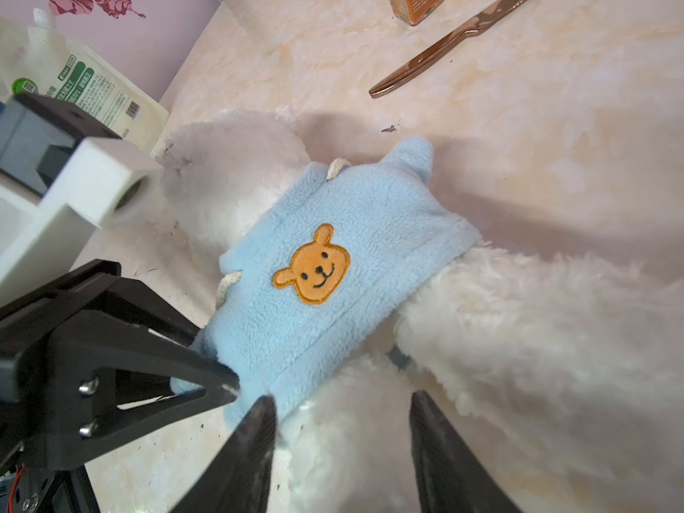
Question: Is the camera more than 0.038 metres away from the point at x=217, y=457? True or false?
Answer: true

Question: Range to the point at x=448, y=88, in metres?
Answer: 0.245 metres

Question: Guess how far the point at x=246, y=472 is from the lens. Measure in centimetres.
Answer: 7.1 centimetres

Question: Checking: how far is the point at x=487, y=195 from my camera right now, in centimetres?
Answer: 20.0 centimetres

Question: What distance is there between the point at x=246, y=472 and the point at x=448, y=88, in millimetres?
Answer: 279 millimetres

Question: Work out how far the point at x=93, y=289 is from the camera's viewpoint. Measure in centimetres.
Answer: 14.9 centimetres

